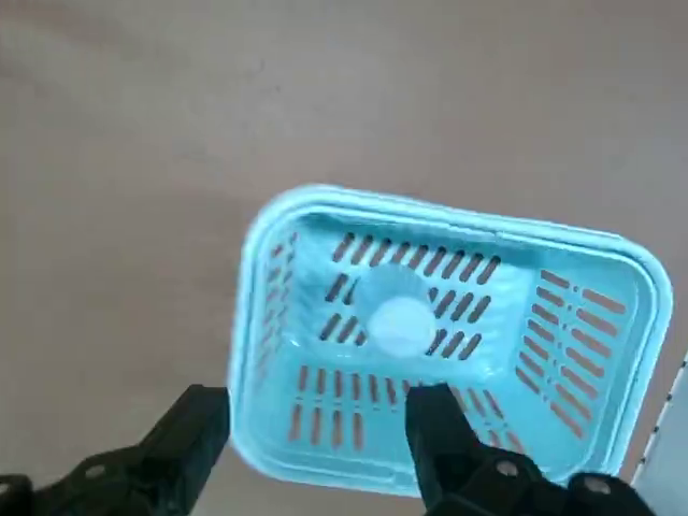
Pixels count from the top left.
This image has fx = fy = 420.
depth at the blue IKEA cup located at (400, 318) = 33 centimetres
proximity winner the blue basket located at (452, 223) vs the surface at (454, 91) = the blue basket located at (452, 223)
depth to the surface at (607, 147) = 39 centimetres
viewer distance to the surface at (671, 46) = 38 centimetres
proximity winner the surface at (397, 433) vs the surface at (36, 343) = the surface at (397, 433)
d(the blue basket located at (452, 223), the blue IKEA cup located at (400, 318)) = 11 centimetres
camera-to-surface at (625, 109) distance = 39 centimetres
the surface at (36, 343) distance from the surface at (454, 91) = 48 centimetres
